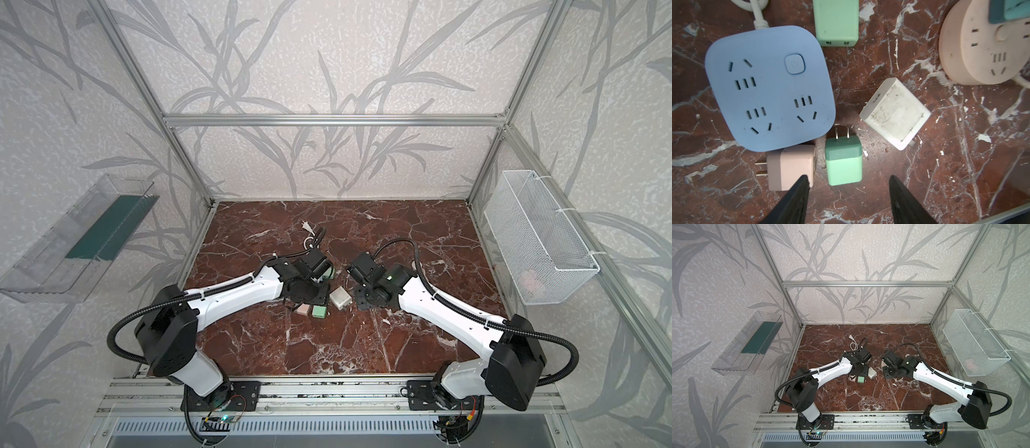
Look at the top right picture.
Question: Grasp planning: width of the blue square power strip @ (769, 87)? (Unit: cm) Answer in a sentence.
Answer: The blue square power strip @ (769, 87) is approximately 9.8 cm in width.

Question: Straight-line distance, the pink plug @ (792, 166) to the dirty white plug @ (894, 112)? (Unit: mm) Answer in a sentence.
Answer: From the pink plug @ (792, 166) to the dirty white plug @ (894, 112) it is 120 mm.

